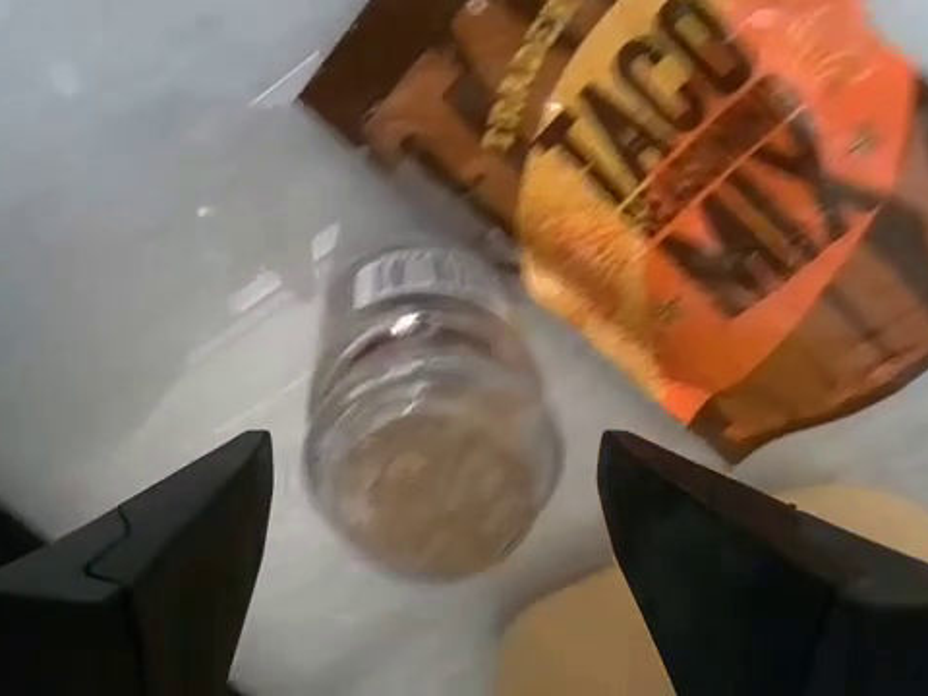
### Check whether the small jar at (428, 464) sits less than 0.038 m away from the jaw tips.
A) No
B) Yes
B

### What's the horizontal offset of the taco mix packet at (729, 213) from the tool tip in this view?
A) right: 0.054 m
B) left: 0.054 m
A

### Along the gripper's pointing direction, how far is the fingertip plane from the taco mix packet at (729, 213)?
0.021 m

